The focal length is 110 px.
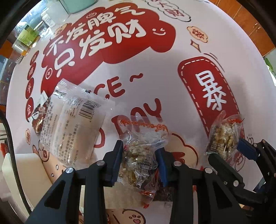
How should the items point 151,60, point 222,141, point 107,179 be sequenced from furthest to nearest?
1. point 151,60
2. point 222,141
3. point 107,179

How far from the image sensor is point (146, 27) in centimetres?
15.7

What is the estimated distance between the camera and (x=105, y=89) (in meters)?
0.147

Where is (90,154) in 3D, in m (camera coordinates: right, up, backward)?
(-0.064, -0.052, -0.130)

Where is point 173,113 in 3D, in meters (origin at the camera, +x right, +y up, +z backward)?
(0.048, 0.004, -0.138)

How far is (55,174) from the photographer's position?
13.9cm

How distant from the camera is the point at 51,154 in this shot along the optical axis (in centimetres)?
14.3

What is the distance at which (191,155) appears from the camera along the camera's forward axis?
0.427 feet

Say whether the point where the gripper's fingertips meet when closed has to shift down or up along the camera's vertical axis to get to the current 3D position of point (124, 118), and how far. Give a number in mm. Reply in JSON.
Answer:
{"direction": "up", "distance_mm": 33}

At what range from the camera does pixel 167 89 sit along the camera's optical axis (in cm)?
14.1

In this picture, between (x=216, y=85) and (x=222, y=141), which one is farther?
(x=216, y=85)

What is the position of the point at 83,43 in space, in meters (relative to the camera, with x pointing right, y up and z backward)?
(-0.112, 0.154, -0.162)

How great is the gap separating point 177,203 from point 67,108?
5.26 inches

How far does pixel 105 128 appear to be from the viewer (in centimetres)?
14.1

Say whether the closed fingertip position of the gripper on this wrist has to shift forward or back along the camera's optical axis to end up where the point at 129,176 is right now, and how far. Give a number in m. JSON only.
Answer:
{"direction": "back", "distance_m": 0.030}

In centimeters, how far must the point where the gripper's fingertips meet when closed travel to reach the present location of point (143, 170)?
3.9

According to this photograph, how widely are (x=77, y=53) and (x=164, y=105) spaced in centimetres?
19.4

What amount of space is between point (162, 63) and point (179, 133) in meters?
0.108

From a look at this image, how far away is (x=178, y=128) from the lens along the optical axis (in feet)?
0.444

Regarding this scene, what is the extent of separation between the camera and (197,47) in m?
0.146

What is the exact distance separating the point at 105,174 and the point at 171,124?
10.1 cm

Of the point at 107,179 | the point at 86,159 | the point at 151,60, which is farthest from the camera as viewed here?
the point at 151,60

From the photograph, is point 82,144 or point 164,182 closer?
point 164,182

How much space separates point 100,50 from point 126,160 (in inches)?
7.08

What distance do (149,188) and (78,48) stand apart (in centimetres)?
26.8

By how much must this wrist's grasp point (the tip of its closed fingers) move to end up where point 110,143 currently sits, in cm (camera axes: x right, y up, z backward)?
(-3.6, -0.2, -0.8)
